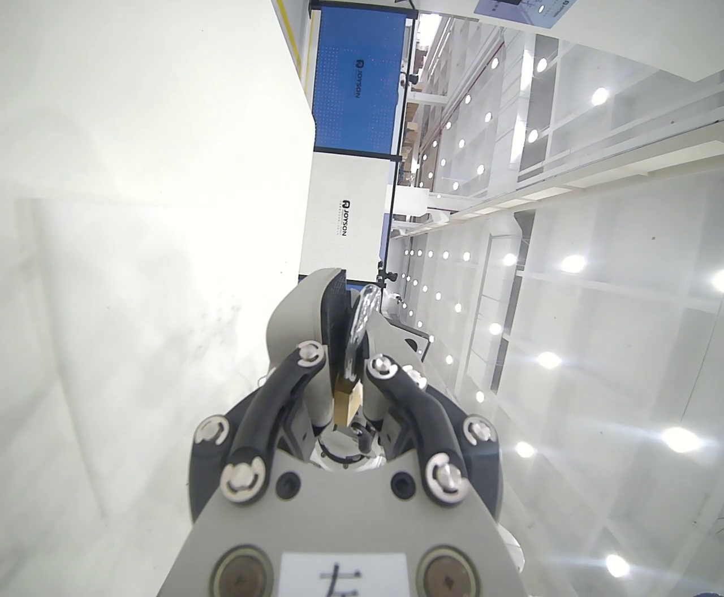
For the spot at pixel 150,195 versus the spot at pixel 553,211, closer to the camera is the spot at pixel 150,195.
Looking through the camera, the spot at pixel 177,81 is about 0.17 m away.
The spot at pixel 174,15 lies at roughly 0.15 m from the camera.
Between the spot at pixel 447,63 and the spot at pixel 553,211, the distance is 7.85 m.
The camera's distance to the spot at pixel 461,387 comes out to 9.15 m.
Looking at the spot at pixel 447,63 and the spot at pixel 590,347, what sits nearer the lens is the spot at pixel 590,347.
